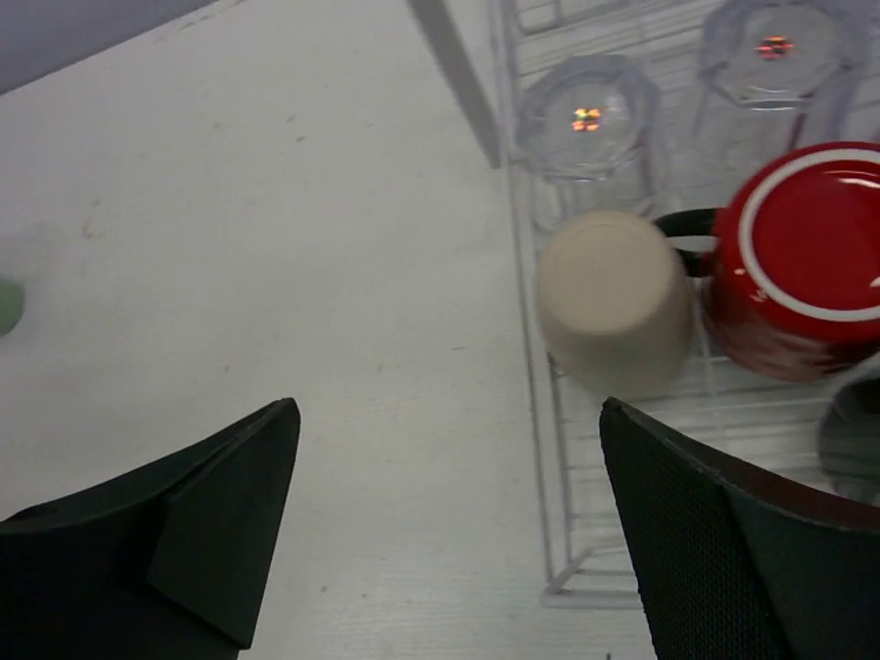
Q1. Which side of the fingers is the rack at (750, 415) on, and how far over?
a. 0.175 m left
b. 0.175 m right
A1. b

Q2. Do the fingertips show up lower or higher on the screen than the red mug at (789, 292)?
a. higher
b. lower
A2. b

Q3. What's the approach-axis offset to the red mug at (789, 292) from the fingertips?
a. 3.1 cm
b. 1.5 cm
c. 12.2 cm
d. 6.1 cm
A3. d

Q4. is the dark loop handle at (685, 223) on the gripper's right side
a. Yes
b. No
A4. a

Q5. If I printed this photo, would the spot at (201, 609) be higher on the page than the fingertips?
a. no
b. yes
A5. a

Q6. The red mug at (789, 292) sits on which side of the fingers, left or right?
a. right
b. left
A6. a

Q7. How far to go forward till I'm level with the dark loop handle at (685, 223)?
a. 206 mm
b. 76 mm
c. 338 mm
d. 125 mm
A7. d

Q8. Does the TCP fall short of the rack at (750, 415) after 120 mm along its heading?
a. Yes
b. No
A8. b

